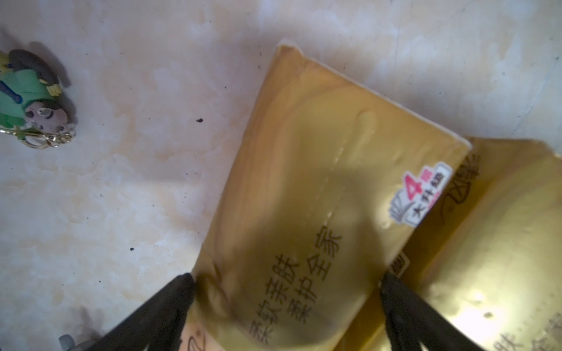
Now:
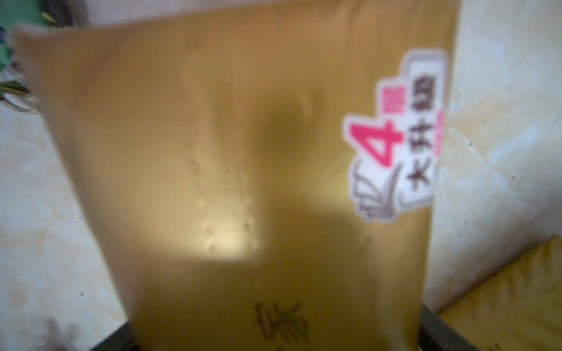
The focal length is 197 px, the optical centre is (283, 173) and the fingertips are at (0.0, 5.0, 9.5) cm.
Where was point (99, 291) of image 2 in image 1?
[111, 276]
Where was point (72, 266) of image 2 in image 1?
[89, 258]
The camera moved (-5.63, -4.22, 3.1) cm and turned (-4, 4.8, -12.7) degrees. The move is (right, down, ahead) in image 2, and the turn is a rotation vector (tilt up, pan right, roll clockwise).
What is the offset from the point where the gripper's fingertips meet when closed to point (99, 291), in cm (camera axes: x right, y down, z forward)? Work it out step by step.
Match in image 1: (111, 276)
Lens distortion: small
Corrected for the turn = (111, 276) rotated by (4, -4.8, 12.7) degrees = (66, 223)
Disparity in y = 223 - 291 = -68 px
Pixels from centre = 223 - 173 = 50 px
Depth = (focal length · move down - pixels from centre · move ahead) / disparity = (197 · (-4.22) - 50 · 3.1) / (-68) = (-831.34 - 155) / (-68) = -986.34 / (-68) = 14.5 cm
Right of the camera ≈ -13.6 cm
Down from the camera ≈ 8.2 cm
From the fingertips = (right, down, depth) - fingertips = (-13.6, 8.2, 14.5) - (0.0, 5.0, 9.5) = (-13.6, 3.2, 5.0) cm
Between the fingers? no
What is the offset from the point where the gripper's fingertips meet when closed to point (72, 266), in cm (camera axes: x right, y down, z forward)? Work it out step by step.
Match in image 1: (89, 258)
Lens distortion: small
Corrected for the turn = (89, 258) rotated by (4, -4.8, 12.7) degrees = (44, 200)
Disparity in y = 200 - 266 = -66 px
Pixels from centre = 200 - 173 = 27 px
Depth = (focal length · move down - pixels from centre · move ahead) / disparity = (197 · (-4.22) - 27 · 3.1) / (-66) = (-831.34 - 83.7) / (-66) = -915.04 / (-66) = 13.9 cm
Right of the camera ≈ -14.9 cm
Down from the camera ≈ 6.2 cm
From the fingertips = (right, down, depth) - fingertips = (-14.9, 6.2, 13.9) - (0.0, 5.0, 9.5) = (-14.9, 1.2, 4.4) cm
Between the fingers? no
